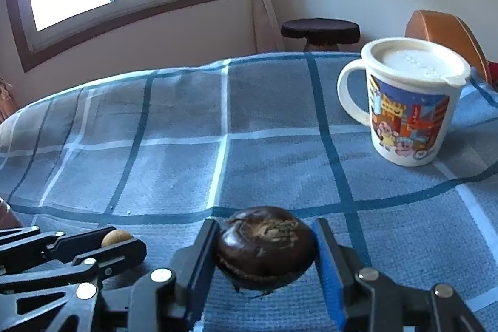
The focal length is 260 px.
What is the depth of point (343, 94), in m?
0.253
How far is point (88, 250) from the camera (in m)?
0.145
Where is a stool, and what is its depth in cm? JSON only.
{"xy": [320, 32], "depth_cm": 170.2}
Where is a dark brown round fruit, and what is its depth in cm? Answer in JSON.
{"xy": [265, 253], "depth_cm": 9.4}
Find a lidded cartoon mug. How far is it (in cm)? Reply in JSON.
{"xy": [411, 110], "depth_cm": 17.4}
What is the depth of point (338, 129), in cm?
26.6
